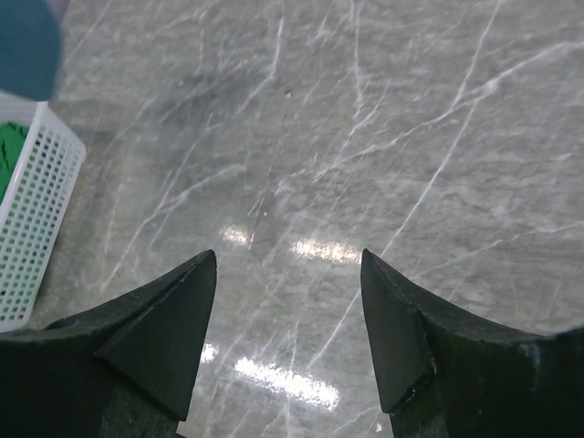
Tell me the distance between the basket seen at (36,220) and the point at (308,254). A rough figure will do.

About 36 centimeters

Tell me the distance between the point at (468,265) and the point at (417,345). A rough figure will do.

About 29 centimeters

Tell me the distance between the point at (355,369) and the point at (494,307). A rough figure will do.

About 14 centimeters

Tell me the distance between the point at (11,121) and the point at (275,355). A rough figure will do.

About 53 centimeters

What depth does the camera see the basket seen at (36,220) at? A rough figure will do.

About 47 centimeters

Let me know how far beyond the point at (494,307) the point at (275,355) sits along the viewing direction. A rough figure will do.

About 5 centimeters

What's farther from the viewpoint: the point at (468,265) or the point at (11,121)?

The point at (11,121)

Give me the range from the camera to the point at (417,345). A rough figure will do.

About 8 centimeters

